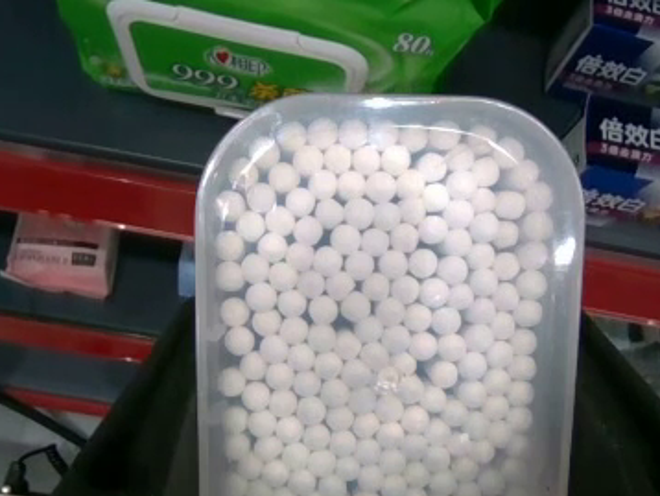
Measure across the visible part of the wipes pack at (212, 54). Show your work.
Physical span ≈ 18.8 cm
Edge pixels: (80, 54), (456, 54)
Apparent span = 456 - 80 = 376 px
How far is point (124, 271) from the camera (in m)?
0.74
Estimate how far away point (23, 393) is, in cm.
119.3
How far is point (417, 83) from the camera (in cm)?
28.7
